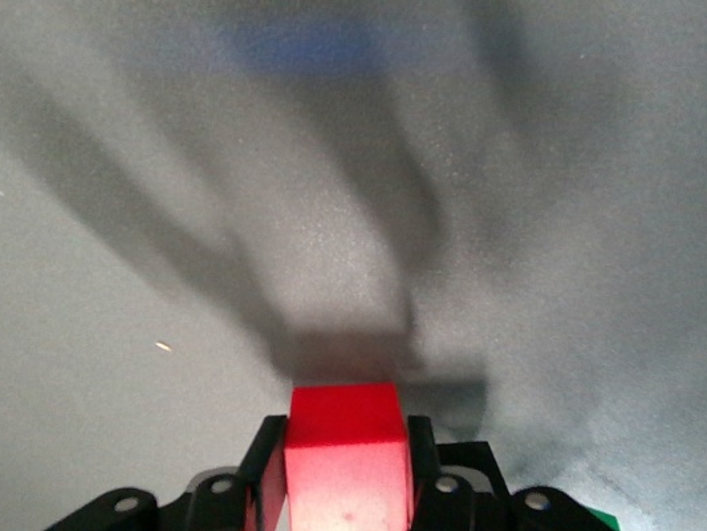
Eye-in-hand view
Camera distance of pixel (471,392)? Approx. 17.1 cm
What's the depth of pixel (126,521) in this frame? Approx. 10.5 cm
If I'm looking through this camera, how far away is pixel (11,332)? Approx. 15.2 cm
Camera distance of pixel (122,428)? Approx. 17.9 cm
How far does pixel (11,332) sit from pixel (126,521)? Approx. 7.9 cm
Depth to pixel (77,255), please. Approx. 13.7 cm
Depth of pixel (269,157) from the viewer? Approx. 12.1 cm
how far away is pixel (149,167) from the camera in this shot Approx. 12.2 cm
